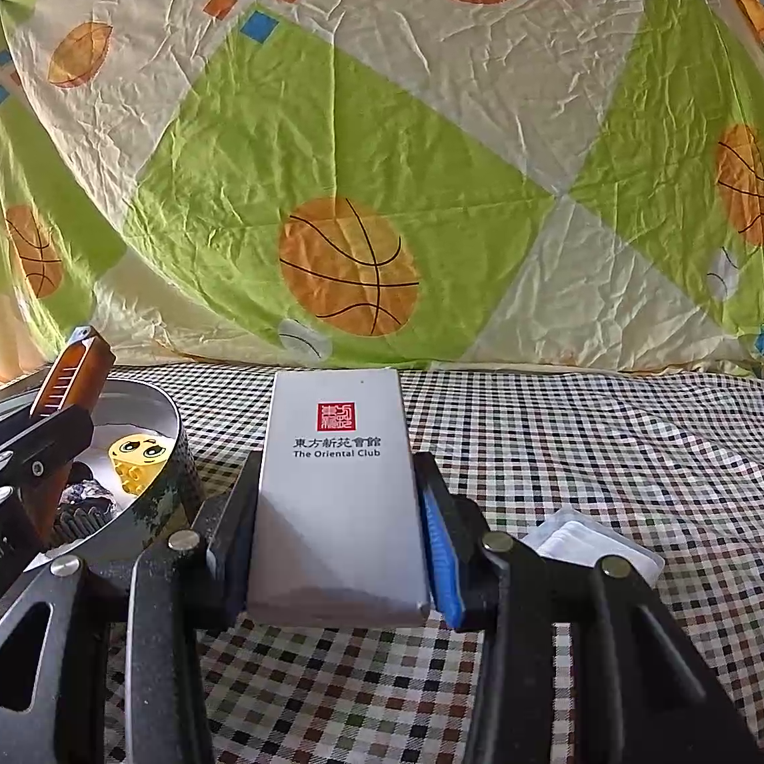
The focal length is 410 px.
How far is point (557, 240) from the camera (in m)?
0.387
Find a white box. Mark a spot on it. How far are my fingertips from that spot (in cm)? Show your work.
Where the fingertips would meet: pixel (341, 469), depth ≈ 12.9 cm
White box: pixel (338, 555), depth ≈ 8.7 cm
Ahead = object depth - fingertip depth = 8.7 - 12.9 = -4.2 cm
Right of the fingertips ≈ -0.1 cm
Down from the fingertips ≈ 1.0 cm
Straight-line distance = sqrt(ahead^2 + right^2 + down^2) = sqrt((-4.2)^2 + (-0.1)^2 + 1.0^2) = 4.3 cm
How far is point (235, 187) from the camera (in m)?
0.436
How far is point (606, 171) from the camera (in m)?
0.347
